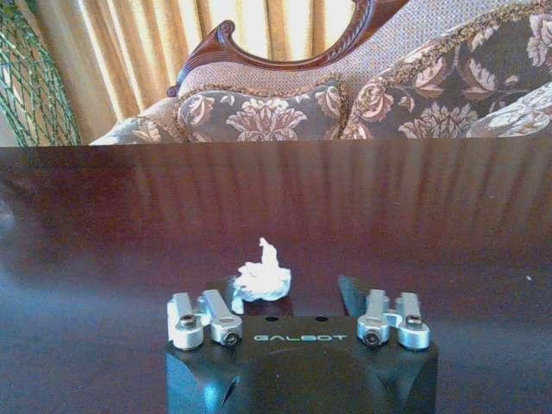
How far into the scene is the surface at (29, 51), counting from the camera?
about 155.6 cm
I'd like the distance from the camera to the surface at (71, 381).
about 18.5 cm
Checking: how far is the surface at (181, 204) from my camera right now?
about 32.9 cm
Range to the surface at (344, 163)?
about 37.0 cm
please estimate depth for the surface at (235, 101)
about 136.1 cm
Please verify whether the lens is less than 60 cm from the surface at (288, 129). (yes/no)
no
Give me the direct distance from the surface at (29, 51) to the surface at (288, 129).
about 128.3 cm
